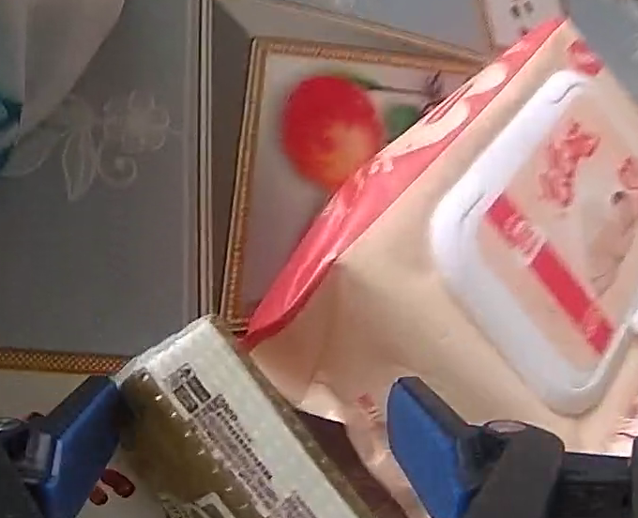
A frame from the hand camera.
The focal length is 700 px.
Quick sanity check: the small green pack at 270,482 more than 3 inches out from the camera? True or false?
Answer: true
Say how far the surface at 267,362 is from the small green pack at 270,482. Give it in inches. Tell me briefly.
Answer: Roughly 2.0 inches in a straight line.
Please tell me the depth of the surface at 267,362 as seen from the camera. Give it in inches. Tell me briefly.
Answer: 8.0 inches or so.
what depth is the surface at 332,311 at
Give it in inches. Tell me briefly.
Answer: Depth: 8.0 inches.
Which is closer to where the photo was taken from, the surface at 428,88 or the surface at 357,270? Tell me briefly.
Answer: It's the surface at 357,270.
